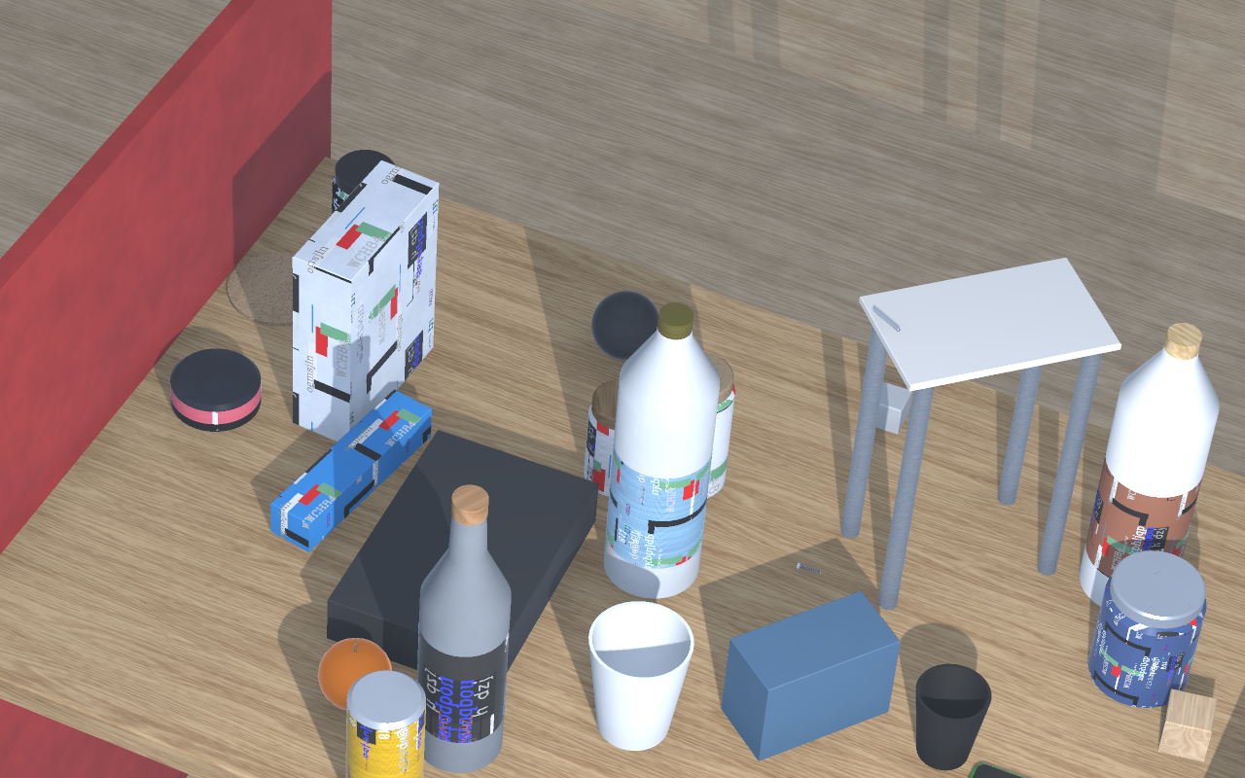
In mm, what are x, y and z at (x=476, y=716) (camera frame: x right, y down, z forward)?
(-124, 277, 3028)

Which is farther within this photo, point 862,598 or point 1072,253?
point 1072,253

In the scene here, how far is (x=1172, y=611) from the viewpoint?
3.102 m

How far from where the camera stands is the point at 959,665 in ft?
10.166

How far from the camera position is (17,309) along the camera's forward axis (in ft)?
10.129

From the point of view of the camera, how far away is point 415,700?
2.972 m

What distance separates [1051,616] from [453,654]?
0.602 meters

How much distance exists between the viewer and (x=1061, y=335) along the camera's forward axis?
309.4cm

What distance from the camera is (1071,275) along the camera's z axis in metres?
3.151

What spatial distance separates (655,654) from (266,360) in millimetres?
551

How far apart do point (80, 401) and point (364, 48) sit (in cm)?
161.0

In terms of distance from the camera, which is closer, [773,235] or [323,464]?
[323,464]

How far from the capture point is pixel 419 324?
3.400 metres

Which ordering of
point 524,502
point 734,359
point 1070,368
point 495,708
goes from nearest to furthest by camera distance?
point 495,708
point 524,502
point 734,359
point 1070,368

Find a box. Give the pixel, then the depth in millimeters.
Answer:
(809,675), 3057 millimeters

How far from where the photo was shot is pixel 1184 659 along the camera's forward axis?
314.2 cm

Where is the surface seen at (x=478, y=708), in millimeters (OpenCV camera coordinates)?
(-122, 270, 3022)

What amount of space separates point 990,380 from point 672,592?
126.4 cm
